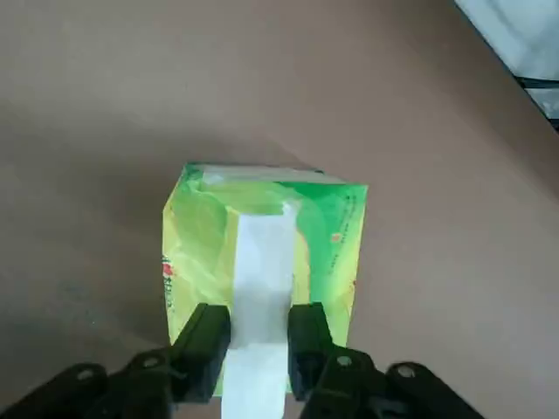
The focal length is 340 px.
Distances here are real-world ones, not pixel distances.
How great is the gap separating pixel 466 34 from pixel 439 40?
24 millimetres

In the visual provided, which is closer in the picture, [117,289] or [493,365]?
[117,289]

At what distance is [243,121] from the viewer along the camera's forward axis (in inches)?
8.42

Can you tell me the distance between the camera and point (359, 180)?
246mm

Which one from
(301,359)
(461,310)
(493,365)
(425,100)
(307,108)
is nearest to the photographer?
(301,359)

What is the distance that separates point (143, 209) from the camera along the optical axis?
20.8 centimetres

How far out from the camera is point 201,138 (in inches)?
8.22

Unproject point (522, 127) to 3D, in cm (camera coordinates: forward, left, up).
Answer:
(27.9, -20.0, 7.2)

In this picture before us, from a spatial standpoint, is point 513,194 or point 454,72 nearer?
point 454,72

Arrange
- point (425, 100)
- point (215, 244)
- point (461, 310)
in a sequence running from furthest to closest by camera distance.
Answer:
point (461, 310) → point (425, 100) → point (215, 244)

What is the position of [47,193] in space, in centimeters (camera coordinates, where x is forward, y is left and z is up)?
(19.1, 13.4, 1.1)

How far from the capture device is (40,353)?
208 millimetres

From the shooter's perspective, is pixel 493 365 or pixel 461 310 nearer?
pixel 461 310

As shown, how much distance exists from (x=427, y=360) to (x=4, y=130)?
1.162 ft

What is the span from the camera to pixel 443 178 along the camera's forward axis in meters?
0.266

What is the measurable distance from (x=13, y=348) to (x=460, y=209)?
0.330 metres

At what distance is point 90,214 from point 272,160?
4.58 inches

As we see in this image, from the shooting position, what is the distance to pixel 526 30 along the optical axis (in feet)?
0.889

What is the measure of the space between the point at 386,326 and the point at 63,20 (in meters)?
0.301

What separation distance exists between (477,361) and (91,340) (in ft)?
1.099

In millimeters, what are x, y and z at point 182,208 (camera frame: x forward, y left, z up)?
(173, 51, 3)

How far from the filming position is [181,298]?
0.183m

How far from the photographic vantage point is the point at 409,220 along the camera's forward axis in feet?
0.871
